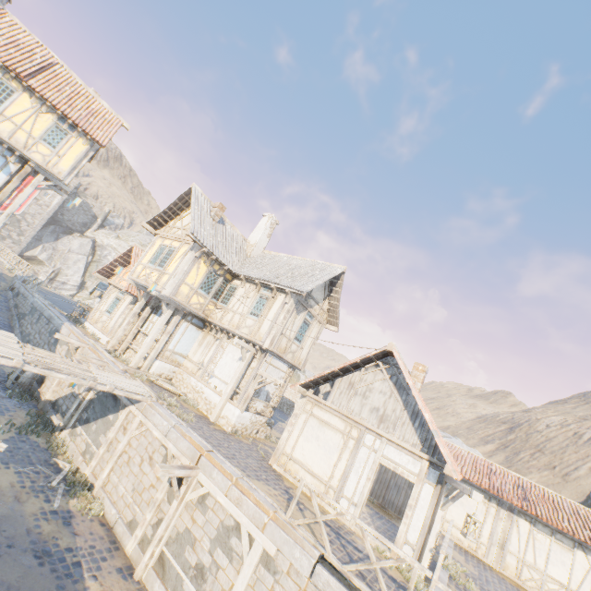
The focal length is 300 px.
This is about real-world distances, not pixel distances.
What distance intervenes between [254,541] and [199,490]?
2257 millimetres

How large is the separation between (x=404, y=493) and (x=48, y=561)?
13.4 meters

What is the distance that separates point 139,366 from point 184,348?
7.68ft

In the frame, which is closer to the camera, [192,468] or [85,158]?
[192,468]

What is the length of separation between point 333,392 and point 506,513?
38.0 feet

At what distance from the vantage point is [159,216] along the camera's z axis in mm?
16828

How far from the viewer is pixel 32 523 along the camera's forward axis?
8016 millimetres

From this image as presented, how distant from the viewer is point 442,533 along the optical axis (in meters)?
15.3

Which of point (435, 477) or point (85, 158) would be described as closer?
point (435, 477)

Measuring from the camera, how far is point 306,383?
11766 mm

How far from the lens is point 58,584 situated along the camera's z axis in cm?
683

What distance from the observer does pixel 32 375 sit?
48.1 feet

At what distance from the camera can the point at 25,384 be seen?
1445cm

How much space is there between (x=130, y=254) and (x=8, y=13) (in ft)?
44.2

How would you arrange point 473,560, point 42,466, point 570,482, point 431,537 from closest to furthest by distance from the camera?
point 431,537
point 42,466
point 473,560
point 570,482

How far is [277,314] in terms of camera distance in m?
14.5

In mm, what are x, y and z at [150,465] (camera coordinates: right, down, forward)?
(-4807, 5667, 9828)

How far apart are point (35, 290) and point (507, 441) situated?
241 feet

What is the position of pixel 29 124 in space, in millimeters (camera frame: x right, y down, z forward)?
(-13791, -8867, 15297)

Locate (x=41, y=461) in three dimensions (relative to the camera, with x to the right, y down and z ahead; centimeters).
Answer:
(-906, 590, 1052)

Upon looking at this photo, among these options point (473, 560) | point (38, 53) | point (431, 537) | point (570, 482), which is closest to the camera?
point (431, 537)

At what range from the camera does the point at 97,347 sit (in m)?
15.1

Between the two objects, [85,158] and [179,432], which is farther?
[85,158]
